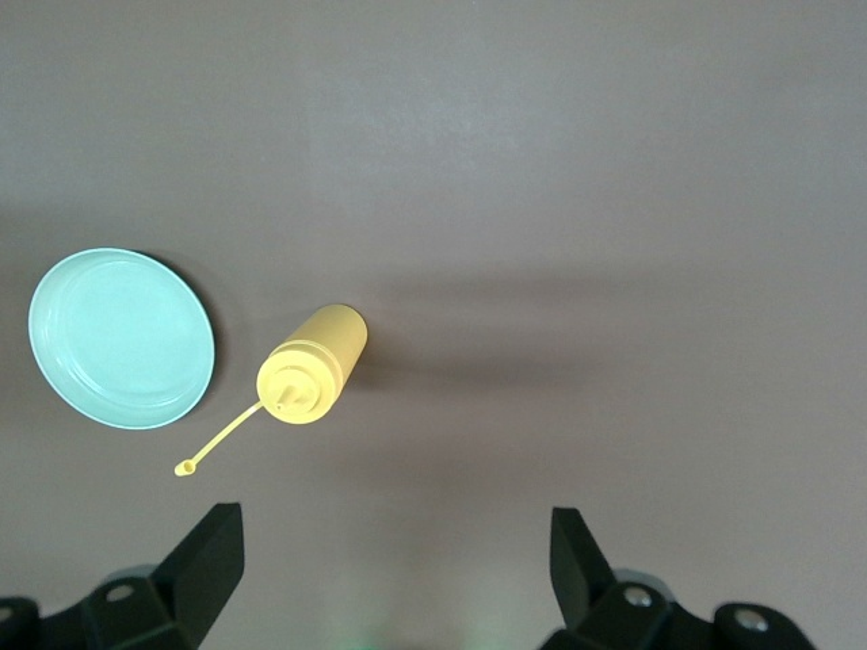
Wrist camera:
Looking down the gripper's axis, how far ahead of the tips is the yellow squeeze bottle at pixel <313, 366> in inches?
roughly 9.2 inches

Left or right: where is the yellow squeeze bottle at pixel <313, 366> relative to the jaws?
left

